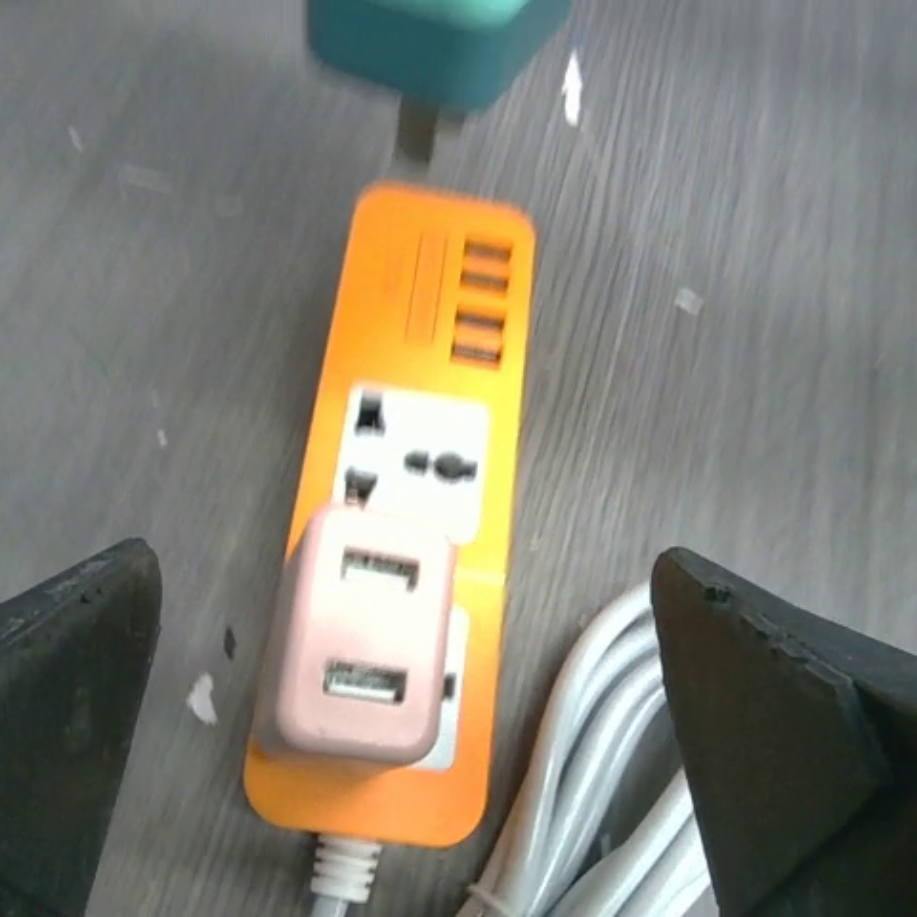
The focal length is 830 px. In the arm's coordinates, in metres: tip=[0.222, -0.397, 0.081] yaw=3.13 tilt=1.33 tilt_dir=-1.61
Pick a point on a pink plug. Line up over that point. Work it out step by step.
Pink plug: at (358, 640)
Where the gripper would land: (404, 562)
Gap right in the picture ≈ -0.009 m
Gap up in the picture ≈ -0.018 m
Picture right, in the arm's axes = (cos(yaw), sin(yaw)) = (cos(3.13), sin(3.13)) = (-1.000, 0.012)
Picture up, in the arm's axes = (-sin(yaw), cos(yaw)) = (-0.012, -1.000)
Move = gap right × picture right + gap up × picture up = -0.009 × (-1.000, 0.012) + (-0.018) × (-0.012, -1.000) = (0.009, 0.018) m
New position = tip + move = (0.222, -0.397) + (0.009, 0.018) = (0.231, -0.379) m
Length of the move = √(0.009² + 0.018²) = 0.02012 m
Lined up before the move (within 0.02 m)? 0.02012 ≥ 0.02, so no
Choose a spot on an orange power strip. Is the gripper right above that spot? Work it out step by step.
Orange power strip: at (411, 363)
Where the gripper would land: (404, 562)
Gap right in the picture ≈ 0.004 m
Gap up in the picture ≈ 0.060 m
Picture right, in the arm's axes = (cos(yaw), sin(yaw)) = (cos(3.13), sin(3.13)) = (-1.000, 0.012)
Picture up, in the arm's axes = (-sin(yaw), cos(yaw)) = (-0.012, -1.000)
Move = gap right × picture right + gap up × picture up = 0.004 × (-1.000, 0.012) + 0.060 × (-0.012, -1.000) = (-0.005, -0.060) m
New position = tip + move = (0.222, -0.397) + (-0.005, -0.060) = (0.217, -0.457) m
Length of the move = √((-0.005)² + (-0.060)²) = 0.060 m
Lined up (within 0.02 m)? 0.060 ≥ 0.02, so no
